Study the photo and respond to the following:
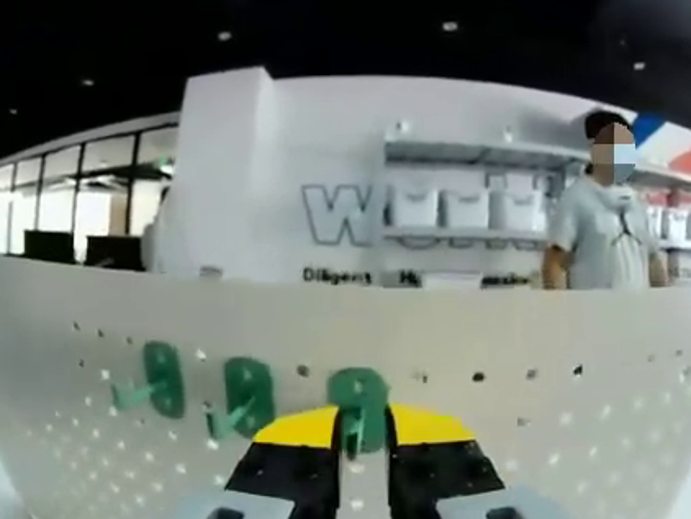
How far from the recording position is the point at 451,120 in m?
2.515

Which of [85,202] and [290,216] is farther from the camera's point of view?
[85,202]

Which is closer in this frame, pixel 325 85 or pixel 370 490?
pixel 370 490

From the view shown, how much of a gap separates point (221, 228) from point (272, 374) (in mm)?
2545

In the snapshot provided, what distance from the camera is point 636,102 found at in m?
2.118

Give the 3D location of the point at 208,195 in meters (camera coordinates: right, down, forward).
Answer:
(-1.063, -0.484, 2.514)

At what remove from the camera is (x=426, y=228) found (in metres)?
1.997

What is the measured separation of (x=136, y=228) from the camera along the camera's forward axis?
3.338 meters

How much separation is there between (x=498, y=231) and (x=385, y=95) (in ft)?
4.764

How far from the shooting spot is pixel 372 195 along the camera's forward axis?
2.634 m

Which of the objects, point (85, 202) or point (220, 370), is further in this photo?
point (85, 202)

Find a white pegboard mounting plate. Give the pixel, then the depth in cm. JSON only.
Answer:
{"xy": [570, 415], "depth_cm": 13.4}

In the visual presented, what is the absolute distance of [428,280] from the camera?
2449mm

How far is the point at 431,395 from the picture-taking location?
0.143 m

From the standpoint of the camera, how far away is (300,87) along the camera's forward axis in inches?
105.33

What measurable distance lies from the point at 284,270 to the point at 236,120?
1.263m

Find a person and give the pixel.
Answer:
[595, 226]

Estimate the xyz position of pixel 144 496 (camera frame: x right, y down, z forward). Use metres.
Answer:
(-0.143, 0.169, 0.171)

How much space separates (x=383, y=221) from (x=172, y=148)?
2661 mm
